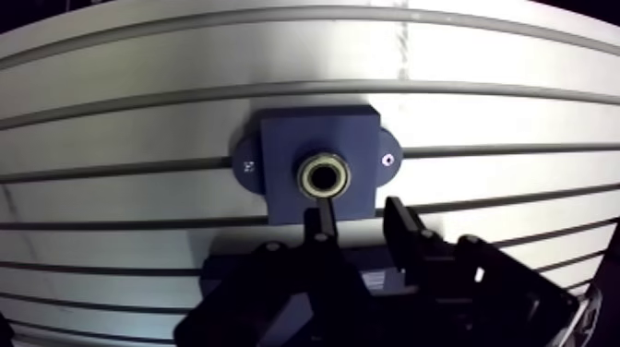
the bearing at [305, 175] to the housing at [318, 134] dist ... 3 cm
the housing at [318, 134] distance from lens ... 22 cm
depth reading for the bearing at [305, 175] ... 22 cm
